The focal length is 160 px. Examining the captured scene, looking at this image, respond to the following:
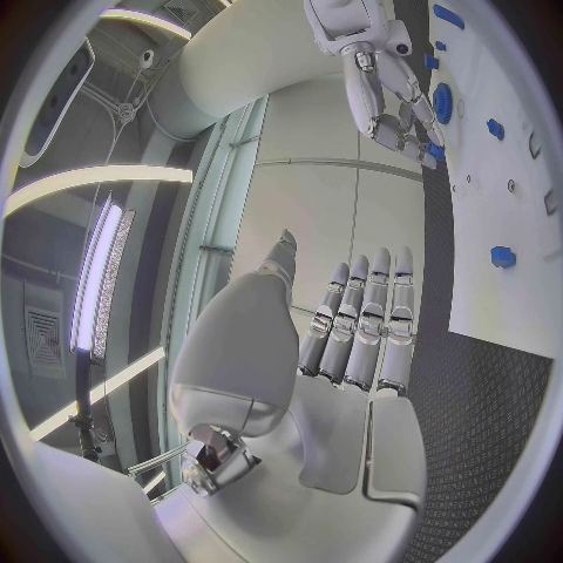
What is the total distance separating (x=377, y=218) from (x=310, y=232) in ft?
1.466

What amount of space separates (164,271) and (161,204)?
77.5 centimetres

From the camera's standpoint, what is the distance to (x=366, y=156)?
2.905ft

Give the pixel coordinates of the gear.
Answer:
[441, 102]

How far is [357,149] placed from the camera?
911 millimetres

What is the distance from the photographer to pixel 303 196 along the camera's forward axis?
1070 mm

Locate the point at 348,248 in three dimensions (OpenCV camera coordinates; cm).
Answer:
(40.6, -18.0, 93.8)

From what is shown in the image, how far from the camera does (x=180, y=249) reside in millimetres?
1711

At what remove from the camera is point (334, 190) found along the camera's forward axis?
0.980 m

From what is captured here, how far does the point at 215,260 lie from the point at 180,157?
139.3cm

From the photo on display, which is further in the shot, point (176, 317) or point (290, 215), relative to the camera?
point (176, 317)

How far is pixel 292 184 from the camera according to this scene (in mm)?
1106

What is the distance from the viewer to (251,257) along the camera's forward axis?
122.4cm

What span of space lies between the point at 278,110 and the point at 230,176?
37.66 inches

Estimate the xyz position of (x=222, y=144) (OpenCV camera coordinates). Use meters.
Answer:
(-0.902, -1.628, 1.889)

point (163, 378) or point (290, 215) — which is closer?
point (290, 215)

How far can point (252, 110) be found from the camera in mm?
1912
